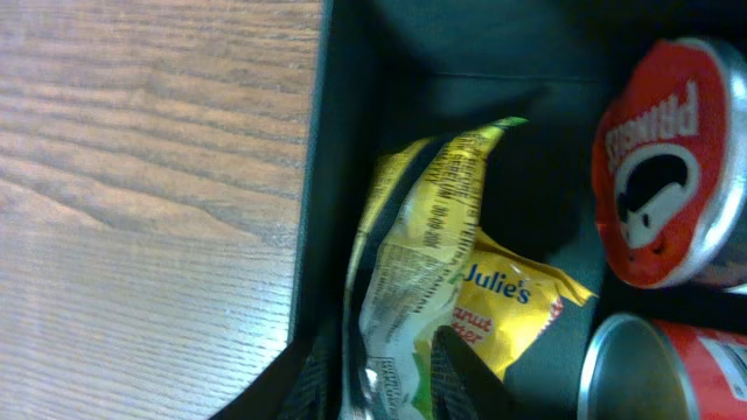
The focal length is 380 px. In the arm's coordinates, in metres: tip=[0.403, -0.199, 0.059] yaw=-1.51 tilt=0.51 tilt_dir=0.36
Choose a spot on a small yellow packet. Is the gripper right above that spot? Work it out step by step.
Small yellow packet: pixel (515, 287)
Going straight down, the gripper lands at: (399, 294)
Error right in the image ≈ 0.041 m
Error up in the image ≈ 0.010 m
Image right, in the arm's axes = (cos(yaw), sin(yaw)) = (cos(-1.51), sin(-1.51)) = (0.061, -0.998)
Image up, in the arm's axes = (-sin(yaw), cos(yaw)) = (0.998, 0.061)
Move = error right × image right + error up × image up = 0.041 × (0.061, -0.998) + 0.010 × (0.998, 0.061) = (0.012, -0.040) m
Target = tip + move = (0.403, -0.199) + (0.012, -0.040) = (0.415, -0.239) m
Distance to move = √(0.012² + (-0.040)²) = 0.042 m
Lined up (within 0.02 m)? 0.042 ≥ 0.02, so no
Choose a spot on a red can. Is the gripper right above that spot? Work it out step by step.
Red can: pixel (665, 368)
Going straight down, the gripper lands at: (399, 294)
Error right in the image ≈ 0.075 m
Error up in the image ≈ -0.007 m
Image right, in the arm's axes = (cos(yaw), sin(yaw)) = (cos(-1.51), sin(-1.51)) = (0.061, -0.998)
Image up, in the arm's axes = (-sin(yaw), cos(yaw)) = (0.998, 0.061)
Move = error right × image right + error up × image up = 0.075 × (0.061, -0.998) + (-0.007) × (0.998, 0.061) = (-0.002, -0.075) m
Target = tip + move = (0.403, -0.199) + (-0.002, -0.075) = (0.401, -0.274) m
Distance to move = √((-0.002)² + (-0.075)²) = 0.075 m
Lined up (within 0.02 m)? 0.075 ≥ 0.02, so no
